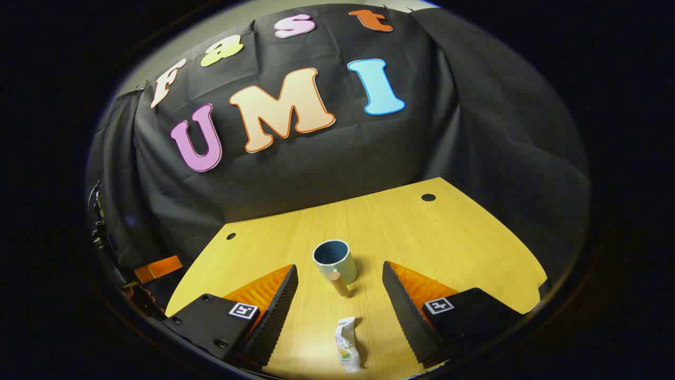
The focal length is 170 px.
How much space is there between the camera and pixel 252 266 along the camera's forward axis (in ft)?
1.480

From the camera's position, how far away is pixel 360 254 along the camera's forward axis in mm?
444

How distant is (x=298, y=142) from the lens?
2.147ft

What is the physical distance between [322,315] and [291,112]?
762mm

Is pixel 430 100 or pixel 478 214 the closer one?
pixel 478 214

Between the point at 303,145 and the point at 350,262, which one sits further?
the point at 303,145

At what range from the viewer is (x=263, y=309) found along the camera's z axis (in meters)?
0.072

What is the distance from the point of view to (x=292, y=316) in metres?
0.279

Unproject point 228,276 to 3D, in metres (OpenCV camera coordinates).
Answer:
(-0.360, 0.305, 0.403)

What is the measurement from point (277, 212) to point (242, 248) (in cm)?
27.3

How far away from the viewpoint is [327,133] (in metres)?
0.665

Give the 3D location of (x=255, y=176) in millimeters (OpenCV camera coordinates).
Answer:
(-356, -89, 663)

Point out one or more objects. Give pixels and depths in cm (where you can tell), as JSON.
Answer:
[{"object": "cup", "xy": [335, 260]}, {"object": "wooden handle", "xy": [337, 282], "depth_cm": 27.3}]

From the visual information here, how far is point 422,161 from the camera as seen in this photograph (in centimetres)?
77.6

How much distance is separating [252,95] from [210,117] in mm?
214

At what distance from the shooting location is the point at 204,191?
1.992 ft

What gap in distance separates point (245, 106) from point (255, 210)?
53.5 cm

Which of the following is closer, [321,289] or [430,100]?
[321,289]
